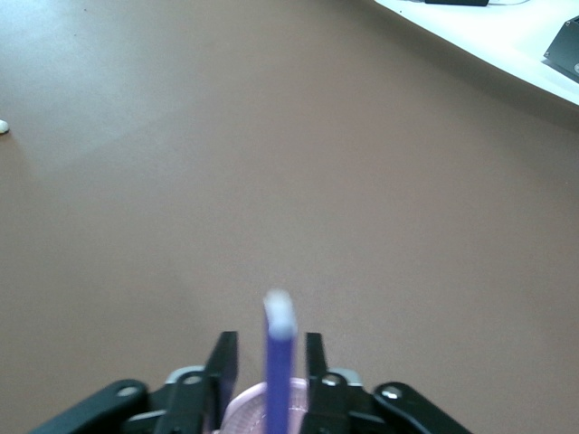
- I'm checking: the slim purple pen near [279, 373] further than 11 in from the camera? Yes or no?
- No.
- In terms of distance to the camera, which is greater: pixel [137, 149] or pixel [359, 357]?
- Pixel [137, 149].
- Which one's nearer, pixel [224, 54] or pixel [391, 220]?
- Pixel [391, 220].
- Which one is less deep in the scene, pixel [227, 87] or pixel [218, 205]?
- Pixel [218, 205].
